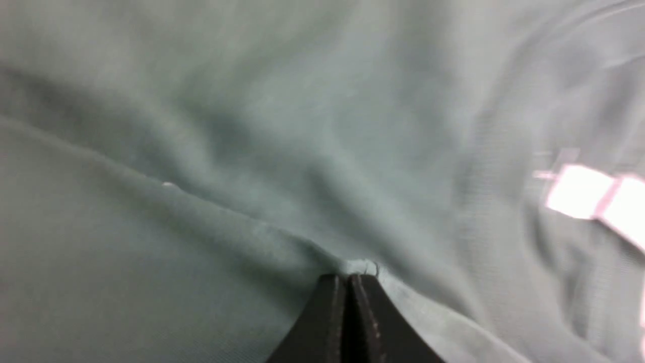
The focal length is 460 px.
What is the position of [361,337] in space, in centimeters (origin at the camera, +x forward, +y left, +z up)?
(9.1, -0.6, -2.9)

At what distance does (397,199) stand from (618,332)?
4.44 inches

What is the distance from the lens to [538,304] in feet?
0.63

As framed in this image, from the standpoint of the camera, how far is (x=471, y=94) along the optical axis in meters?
0.19

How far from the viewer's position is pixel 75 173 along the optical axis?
16.1 cm

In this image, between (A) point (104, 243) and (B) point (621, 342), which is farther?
(B) point (621, 342)

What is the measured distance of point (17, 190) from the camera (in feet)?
0.51

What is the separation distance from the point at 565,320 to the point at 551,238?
0.04 metres

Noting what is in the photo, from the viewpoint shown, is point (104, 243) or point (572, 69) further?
point (572, 69)

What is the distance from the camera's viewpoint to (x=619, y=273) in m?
0.20

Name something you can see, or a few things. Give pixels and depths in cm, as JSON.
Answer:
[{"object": "blurred cloth", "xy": [252, 150], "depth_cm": 17.4}]

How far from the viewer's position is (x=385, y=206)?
0.18 m

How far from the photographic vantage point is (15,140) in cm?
16.0

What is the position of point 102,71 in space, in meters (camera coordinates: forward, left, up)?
(0.164, 0.082, 0.042)

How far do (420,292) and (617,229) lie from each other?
3.48 inches

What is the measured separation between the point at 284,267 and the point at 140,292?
0.05m

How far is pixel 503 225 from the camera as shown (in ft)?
0.62

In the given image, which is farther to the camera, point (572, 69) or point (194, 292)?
point (572, 69)
